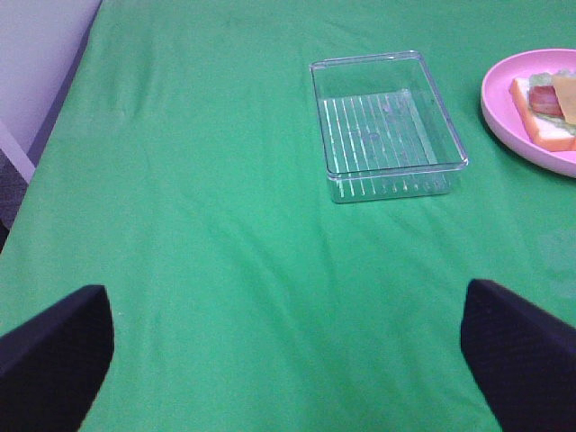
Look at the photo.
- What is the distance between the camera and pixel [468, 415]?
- 32.2 cm
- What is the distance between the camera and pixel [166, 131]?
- 54.3 cm
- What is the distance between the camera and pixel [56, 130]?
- 55.8 cm
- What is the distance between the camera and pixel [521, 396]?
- 9.6 cm
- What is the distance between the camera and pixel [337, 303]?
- 38.3 cm
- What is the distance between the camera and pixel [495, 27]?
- 64.7 cm
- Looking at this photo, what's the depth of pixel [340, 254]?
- 41.6 cm
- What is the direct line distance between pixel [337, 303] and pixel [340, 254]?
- 5.1 cm
